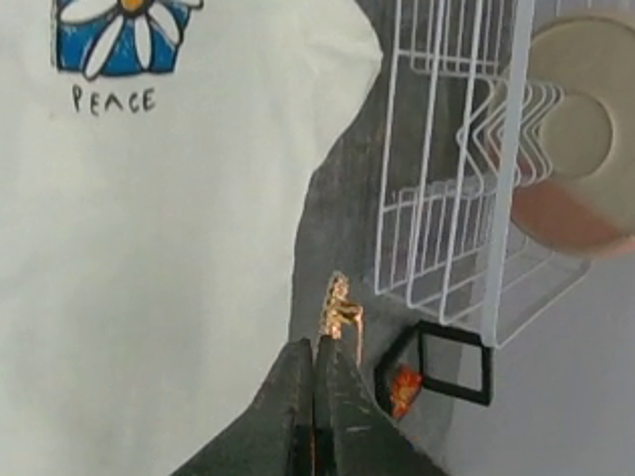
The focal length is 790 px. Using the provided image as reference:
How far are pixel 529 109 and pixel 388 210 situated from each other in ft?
0.591

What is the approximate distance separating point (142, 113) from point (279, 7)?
10.9 cm

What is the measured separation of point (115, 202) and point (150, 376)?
3.74 inches

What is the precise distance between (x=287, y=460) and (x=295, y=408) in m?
0.017

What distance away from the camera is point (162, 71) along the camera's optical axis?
1.212ft

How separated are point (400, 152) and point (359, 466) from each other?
53.8 cm

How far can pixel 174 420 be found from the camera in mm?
420

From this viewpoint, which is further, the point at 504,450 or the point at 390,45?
the point at 504,450

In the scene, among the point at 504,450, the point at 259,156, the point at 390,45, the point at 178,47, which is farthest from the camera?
the point at 504,450

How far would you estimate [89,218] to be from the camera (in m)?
0.344

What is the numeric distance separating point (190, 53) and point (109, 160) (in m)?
0.071

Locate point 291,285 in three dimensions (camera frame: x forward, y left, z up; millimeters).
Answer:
(508, 17, -30)

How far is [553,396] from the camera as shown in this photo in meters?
0.849

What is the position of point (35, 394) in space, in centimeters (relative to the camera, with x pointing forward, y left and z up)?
(33.4, 12.0, -6.6)

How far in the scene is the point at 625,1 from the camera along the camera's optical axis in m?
0.761

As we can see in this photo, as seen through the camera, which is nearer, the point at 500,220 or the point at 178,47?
the point at 178,47

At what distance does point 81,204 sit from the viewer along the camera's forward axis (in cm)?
34.0

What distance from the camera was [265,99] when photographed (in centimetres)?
43.6

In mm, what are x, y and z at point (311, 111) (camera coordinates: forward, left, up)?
(468, 4, 74)

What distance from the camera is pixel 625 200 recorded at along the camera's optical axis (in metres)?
0.633

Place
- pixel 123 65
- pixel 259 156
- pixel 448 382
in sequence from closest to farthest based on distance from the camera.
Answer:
pixel 123 65, pixel 259 156, pixel 448 382

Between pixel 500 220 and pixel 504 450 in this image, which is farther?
pixel 504 450

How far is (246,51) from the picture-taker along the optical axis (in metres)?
0.416
